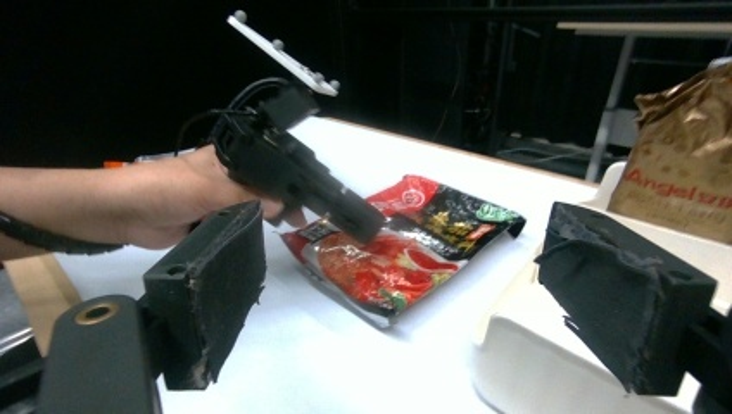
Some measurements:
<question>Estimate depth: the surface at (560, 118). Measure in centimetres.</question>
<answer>209.3 centimetres</answer>
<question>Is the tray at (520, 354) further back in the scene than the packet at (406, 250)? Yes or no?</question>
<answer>No</answer>
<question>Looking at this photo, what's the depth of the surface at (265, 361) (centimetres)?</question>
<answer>27.4 centimetres</answer>
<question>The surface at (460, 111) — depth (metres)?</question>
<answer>1.711 metres</answer>
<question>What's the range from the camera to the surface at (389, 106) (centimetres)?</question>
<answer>169.0 centimetres</answer>
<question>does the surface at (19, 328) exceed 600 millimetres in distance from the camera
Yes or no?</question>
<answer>No</answer>
